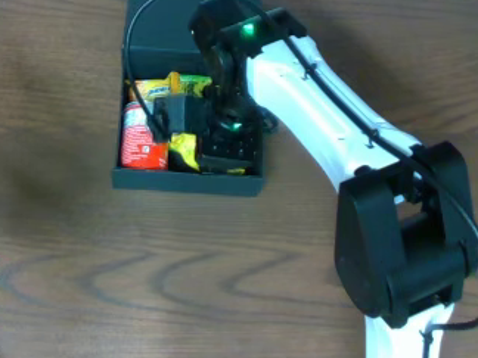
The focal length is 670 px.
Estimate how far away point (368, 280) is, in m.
0.52
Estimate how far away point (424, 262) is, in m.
0.52
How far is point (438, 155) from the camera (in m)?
0.50
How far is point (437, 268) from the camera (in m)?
0.52
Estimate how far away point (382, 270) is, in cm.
50.3
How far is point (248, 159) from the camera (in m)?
0.79
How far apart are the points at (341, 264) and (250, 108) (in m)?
0.22
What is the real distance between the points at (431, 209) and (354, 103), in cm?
10.6
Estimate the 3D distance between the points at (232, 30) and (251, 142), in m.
0.19
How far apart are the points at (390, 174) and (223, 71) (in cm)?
20.7
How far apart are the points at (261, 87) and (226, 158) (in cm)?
17.4
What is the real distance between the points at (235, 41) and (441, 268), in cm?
27.0
